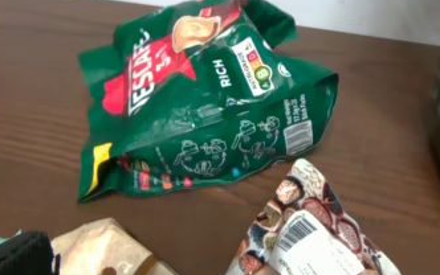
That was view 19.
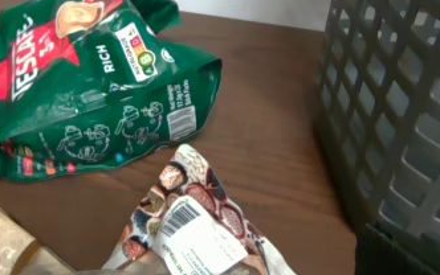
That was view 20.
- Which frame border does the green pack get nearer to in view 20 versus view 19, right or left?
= left
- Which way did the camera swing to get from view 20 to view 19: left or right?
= left
